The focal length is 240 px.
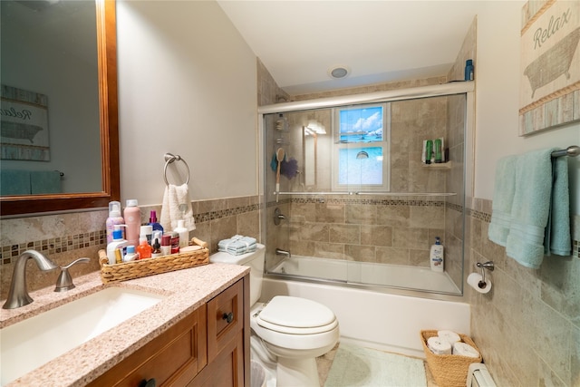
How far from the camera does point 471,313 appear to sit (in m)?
1.62

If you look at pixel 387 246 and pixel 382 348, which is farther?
pixel 387 246

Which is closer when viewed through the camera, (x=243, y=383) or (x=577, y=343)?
(x=577, y=343)

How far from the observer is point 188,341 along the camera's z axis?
71cm

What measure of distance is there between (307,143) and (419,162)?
1057 millimetres

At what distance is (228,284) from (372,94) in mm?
1741

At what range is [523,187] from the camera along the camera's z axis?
92cm

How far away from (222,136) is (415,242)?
2.00m

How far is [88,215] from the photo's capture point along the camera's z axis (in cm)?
93

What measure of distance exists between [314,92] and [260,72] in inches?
29.1

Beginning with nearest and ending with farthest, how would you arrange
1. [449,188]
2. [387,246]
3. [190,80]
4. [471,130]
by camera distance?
1. [190,80]
2. [471,130]
3. [449,188]
4. [387,246]

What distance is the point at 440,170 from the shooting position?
212 cm

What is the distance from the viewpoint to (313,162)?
8.09ft

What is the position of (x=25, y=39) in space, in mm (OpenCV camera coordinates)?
(-843, -491, 768)

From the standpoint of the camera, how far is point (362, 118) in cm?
221

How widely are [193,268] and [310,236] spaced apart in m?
1.72

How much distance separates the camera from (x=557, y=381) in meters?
0.82

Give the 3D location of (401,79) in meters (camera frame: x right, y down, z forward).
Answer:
(1.08, -1.11, 2.33)

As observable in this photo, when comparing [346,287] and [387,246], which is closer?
[346,287]

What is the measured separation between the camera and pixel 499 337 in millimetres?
1243

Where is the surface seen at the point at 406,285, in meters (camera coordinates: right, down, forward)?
(0.95, 0.76, 1.97)

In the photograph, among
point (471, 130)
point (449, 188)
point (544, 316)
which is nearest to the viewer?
point (544, 316)

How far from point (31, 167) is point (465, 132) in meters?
2.33
